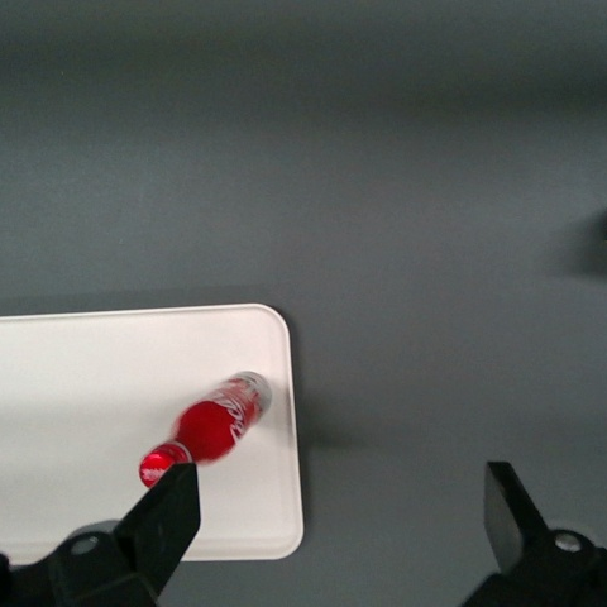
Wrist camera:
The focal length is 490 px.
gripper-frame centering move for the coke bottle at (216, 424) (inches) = 4.3 to the left / 2.7 down
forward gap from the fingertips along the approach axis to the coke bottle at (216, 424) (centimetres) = 21.3
